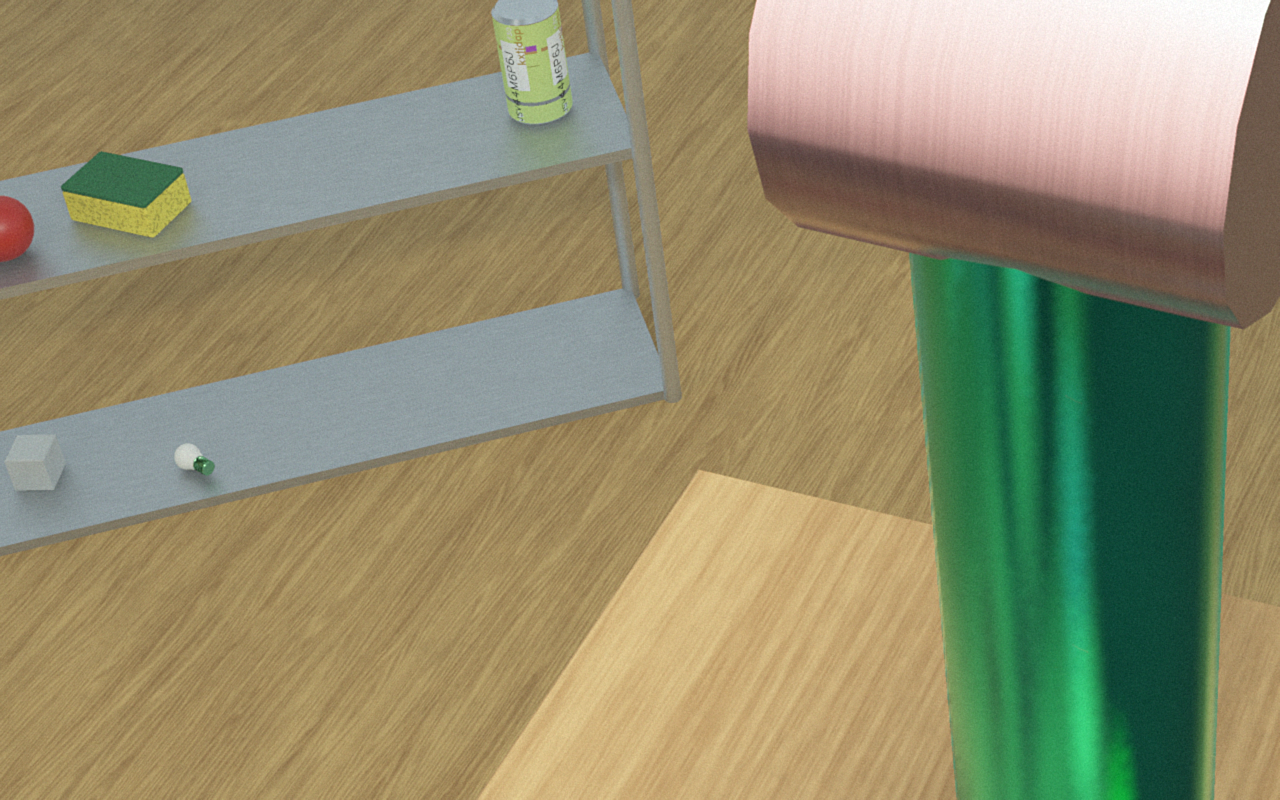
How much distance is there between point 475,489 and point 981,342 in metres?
1.905

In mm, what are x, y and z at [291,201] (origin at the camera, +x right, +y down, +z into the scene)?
(-342, -195, 2278)

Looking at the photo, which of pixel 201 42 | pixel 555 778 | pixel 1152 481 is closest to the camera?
pixel 1152 481

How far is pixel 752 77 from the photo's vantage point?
1.600ft

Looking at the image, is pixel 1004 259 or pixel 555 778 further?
pixel 555 778

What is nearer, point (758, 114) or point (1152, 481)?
point (758, 114)

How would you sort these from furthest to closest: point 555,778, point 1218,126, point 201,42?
point 201,42 → point 555,778 → point 1218,126

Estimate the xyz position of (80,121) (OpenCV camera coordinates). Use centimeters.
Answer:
(-74.2, -36.9, 307.5)

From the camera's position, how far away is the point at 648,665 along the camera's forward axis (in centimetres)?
116.9

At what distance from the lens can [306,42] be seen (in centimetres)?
317.3

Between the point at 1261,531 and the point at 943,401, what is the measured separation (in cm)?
176.8

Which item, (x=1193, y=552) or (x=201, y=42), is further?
(x=201, y=42)

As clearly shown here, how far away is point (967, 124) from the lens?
466 mm

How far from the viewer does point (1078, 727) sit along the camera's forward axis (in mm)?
599

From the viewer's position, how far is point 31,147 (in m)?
3.037

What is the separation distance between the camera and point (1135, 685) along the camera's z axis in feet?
1.933

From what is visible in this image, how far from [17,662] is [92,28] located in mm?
1273

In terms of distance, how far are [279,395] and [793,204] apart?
2084mm

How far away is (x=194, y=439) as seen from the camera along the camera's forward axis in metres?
2.503

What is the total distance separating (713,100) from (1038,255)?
248.6cm

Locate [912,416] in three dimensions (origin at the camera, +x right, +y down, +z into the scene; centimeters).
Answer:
(28.4, 1.7, 242.0)

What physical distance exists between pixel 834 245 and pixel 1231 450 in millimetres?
555

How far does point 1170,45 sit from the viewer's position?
443mm
